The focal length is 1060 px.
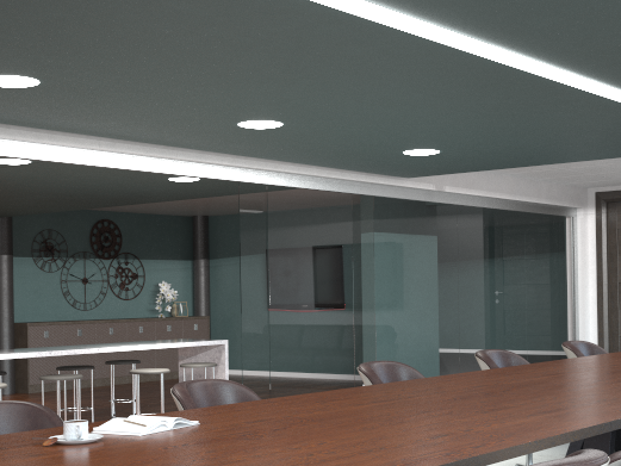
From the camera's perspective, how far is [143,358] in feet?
44.9

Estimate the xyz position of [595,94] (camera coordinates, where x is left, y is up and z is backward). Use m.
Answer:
(-1.37, 0.66, -5.07)

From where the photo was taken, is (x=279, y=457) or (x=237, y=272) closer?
(x=279, y=457)

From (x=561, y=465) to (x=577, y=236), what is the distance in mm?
9593

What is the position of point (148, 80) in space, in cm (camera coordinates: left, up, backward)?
(70, 66, -464)

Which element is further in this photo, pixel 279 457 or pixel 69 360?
pixel 69 360

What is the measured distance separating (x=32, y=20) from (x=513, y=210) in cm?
721

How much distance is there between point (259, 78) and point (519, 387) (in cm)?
172

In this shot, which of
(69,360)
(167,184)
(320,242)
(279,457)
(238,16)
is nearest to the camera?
(279,457)

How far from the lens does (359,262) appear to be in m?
8.31

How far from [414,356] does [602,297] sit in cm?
330

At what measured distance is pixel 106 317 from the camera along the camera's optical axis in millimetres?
13769

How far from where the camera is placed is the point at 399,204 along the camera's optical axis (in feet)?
28.8

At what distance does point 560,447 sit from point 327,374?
1.81 meters

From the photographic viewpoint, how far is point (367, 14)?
11.6ft

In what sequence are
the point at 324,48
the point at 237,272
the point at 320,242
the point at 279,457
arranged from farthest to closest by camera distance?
the point at 237,272 > the point at 320,242 > the point at 324,48 > the point at 279,457

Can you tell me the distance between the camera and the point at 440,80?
470cm

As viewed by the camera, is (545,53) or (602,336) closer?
(545,53)

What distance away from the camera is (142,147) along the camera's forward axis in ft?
21.4

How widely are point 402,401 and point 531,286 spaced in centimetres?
697

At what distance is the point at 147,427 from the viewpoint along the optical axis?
301 centimetres

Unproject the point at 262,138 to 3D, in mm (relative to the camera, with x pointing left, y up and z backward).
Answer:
(283, 561, -6387)

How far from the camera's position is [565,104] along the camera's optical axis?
210 inches
